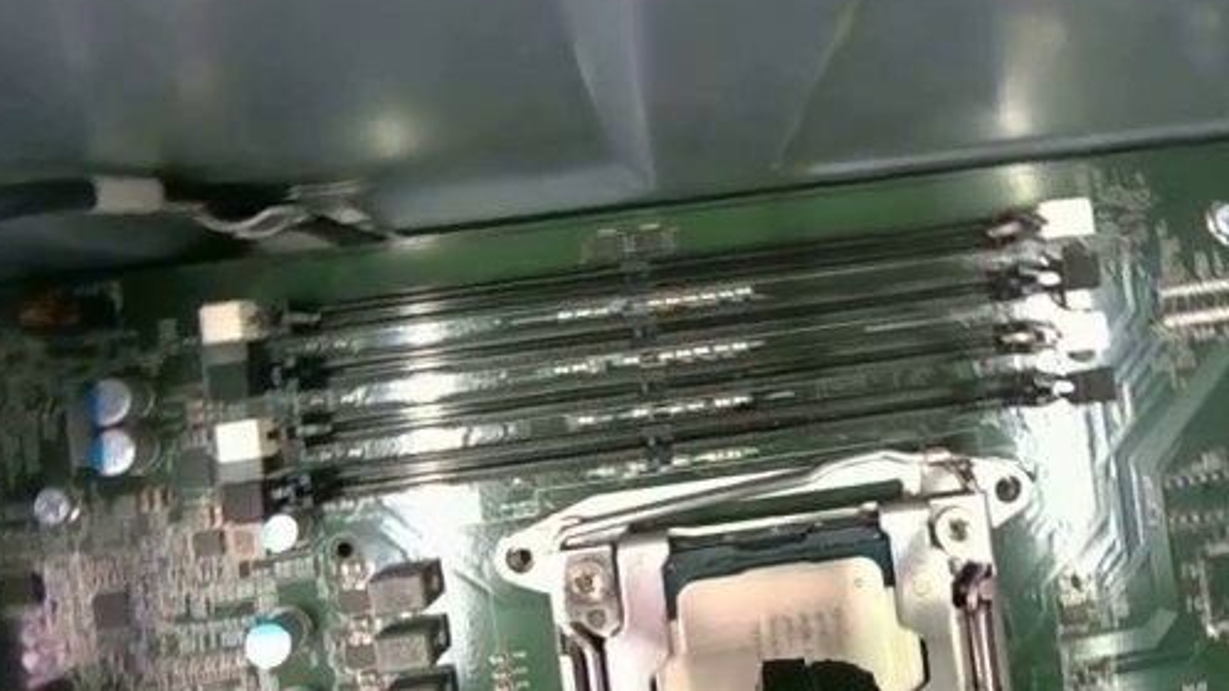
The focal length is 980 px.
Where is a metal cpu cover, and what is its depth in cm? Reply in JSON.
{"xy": [850, 558], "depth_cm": 18.1}
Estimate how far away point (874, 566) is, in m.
0.181
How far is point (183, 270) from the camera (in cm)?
18.1
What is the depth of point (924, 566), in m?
0.183
